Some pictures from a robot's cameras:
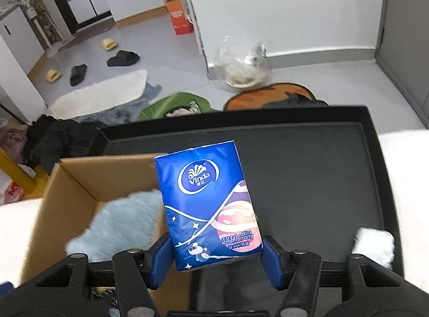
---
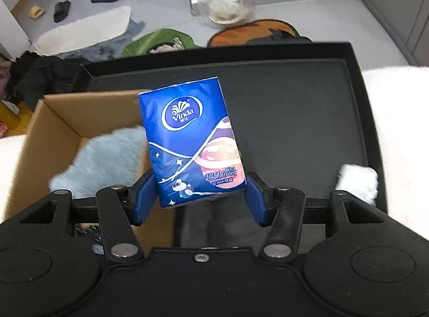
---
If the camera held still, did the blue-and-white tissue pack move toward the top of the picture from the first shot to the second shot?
yes

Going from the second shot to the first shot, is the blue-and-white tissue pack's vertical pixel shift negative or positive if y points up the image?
negative

